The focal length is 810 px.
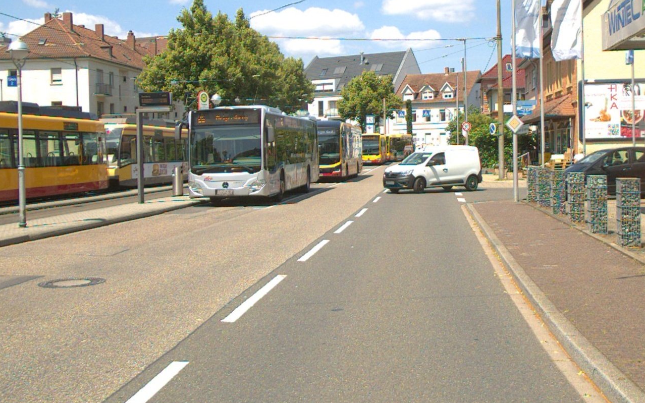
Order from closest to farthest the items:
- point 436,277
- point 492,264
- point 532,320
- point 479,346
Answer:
1. point 479,346
2. point 532,320
3. point 436,277
4. point 492,264

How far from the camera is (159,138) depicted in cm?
4199

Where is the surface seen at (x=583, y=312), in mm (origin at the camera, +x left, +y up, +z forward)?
(-2392, -976, 7440)

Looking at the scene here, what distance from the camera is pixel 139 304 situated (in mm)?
8522

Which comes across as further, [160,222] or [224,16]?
[224,16]

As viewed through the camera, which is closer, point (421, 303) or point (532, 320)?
point (532, 320)

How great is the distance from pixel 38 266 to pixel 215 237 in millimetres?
4116

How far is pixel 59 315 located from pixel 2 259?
534 centimetres

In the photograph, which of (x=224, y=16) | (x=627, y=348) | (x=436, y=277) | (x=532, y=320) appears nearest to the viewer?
(x=627, y=348)

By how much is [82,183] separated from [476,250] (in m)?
22.3

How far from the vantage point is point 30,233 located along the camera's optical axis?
615 inches

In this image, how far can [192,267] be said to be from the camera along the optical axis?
11.2 m

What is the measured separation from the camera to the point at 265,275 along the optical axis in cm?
1037

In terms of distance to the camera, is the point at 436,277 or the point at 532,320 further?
the point at 436,277

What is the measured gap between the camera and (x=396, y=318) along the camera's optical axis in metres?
7.62

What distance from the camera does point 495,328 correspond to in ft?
23.8

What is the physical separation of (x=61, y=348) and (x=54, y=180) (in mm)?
24486

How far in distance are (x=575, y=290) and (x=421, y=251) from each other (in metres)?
4.59

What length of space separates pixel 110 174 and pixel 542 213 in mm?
22813

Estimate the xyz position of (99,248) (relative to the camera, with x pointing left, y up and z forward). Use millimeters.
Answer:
(3662, -736, 13615)

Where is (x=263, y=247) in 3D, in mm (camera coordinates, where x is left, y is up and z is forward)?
(964, -720, 13523)

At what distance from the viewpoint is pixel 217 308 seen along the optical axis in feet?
26.6

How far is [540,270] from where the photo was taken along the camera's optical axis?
10193 mm
